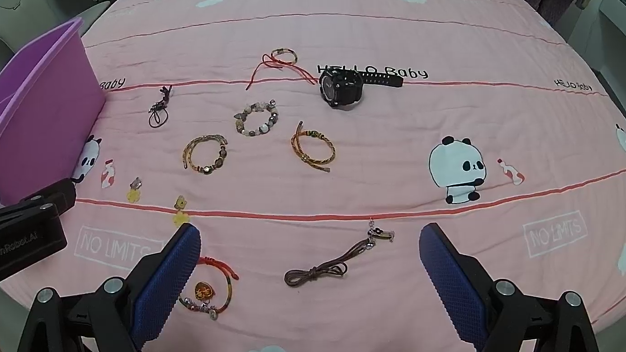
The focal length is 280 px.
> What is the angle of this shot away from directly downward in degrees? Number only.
31
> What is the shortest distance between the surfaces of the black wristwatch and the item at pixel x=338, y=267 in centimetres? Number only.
20
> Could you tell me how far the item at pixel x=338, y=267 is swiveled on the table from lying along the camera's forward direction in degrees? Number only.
68
